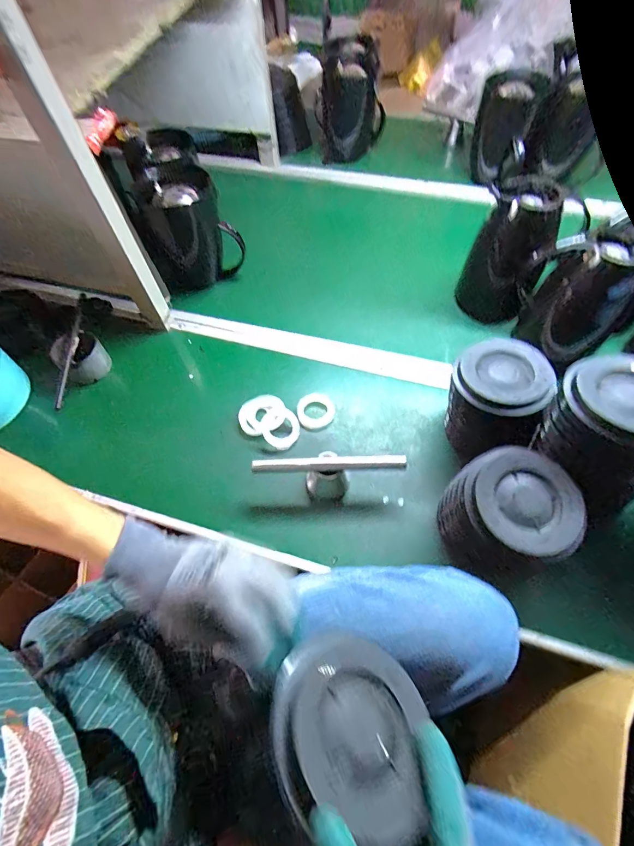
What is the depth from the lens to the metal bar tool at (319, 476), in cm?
52.6
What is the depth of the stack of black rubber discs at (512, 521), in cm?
45.8
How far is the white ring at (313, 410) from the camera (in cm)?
60.6
